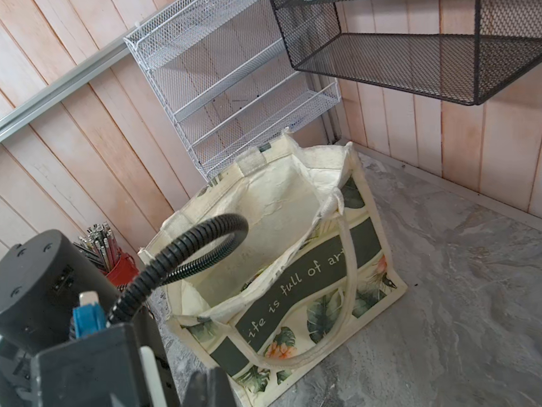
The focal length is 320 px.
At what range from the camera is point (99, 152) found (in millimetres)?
622

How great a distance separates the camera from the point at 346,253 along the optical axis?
393 millimetres

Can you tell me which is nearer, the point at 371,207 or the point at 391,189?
the point at 371,207

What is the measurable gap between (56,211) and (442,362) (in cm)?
72.8

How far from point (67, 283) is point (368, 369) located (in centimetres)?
41.9

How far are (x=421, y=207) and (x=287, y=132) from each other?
305mm

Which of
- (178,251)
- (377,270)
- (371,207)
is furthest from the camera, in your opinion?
(377,270)

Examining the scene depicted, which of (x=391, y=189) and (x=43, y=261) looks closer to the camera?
(x=43, y=261)

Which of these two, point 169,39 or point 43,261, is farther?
point 169,39

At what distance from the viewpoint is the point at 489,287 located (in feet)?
1.610

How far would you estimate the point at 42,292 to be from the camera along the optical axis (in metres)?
0.139

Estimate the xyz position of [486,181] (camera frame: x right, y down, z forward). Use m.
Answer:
(0.342, -0.033, 0.606)

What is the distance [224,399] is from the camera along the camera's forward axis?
0.252 ft

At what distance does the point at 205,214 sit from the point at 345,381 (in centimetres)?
28.6

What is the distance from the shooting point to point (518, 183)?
1.857 ft

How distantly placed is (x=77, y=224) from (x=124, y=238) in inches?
4.51

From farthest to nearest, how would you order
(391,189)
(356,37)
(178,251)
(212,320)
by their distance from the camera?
(391,189), (356,37), (212,320), (178,251)

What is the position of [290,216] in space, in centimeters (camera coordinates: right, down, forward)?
(2.4, 2.0, 51.7)

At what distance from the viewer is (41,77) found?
519mm

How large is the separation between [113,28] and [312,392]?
0.665 m

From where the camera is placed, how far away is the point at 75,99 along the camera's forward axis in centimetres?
56.0

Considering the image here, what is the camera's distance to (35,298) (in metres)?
0.137

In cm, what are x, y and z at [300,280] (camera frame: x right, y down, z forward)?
(3.5, 10.1, 45.6)
